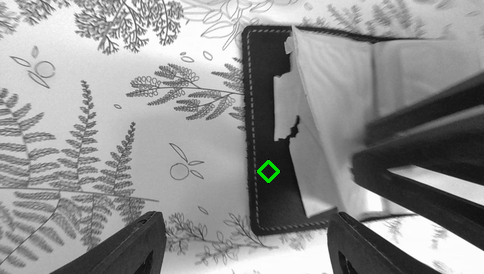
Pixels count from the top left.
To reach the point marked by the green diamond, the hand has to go right.
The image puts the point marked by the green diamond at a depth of 0.13 meters.
